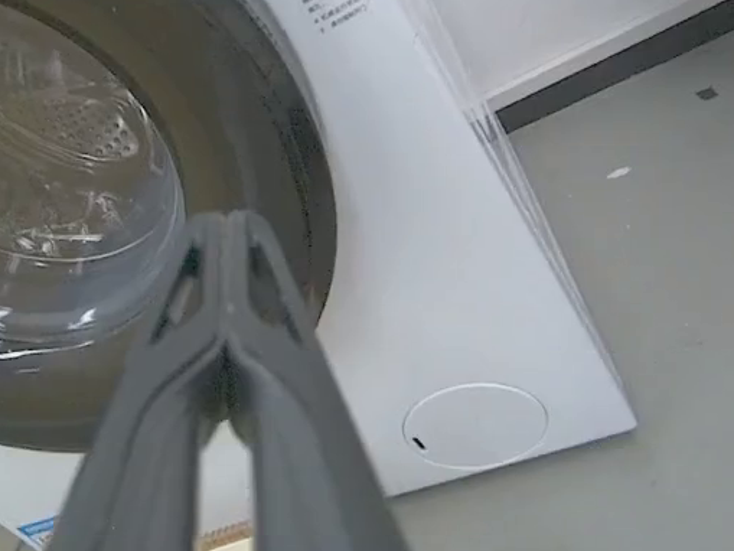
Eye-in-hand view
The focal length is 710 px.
Question: How do the point at (75, 443) and the point at (720, 131) compare, which is closer to the camera? Reply in plain English.
Answer: When the point at (75, 443) and the point at (720, 131) are compared by distance to the camera, the closer is the point at (75, 443).

Question: Farther one, the point at (470, 325) or the point at (557, 476)? Reply in plain English.
Answer: Between the point at (470, 325) and the point at (557, 476), the more distant from the lens is the point at (557, 476).

Question: Looking from the camera, how much further away is the point at (430, 522) than the point at (359, 205)? Reply in plain English.
Answer: Subtracting the depth of the point at (359, 205) from that of the point at (430, 522) gives 211 mm.

Question: Could you estimate how far the point at (403, 320) is from the camera? Reply in plain English.
Answer: The point at (403, 320) appears at a camera distance of 544 mm.

Question: How much is the distance from the point at (359, 205) to the point at (720, 131)? Reply in plain English.
Answer: The segment joining the point at (359, 205) and the point at (720, 131) has a length of 543 mm.

Question: What distance separates the point at (75, 443) from the point at (403, 320)? Reply in plain English.
Answer: The vector from the point at (75, 443) to the point at (403, 320) has a length of 283 mm.

Question: Can you estimate how far the point at (470, 325) is from the point at (557, 476)? Reply in plain English.
Answer: The point at (557, 476) and the point at (470, 325) sit about 193 mm from each other.

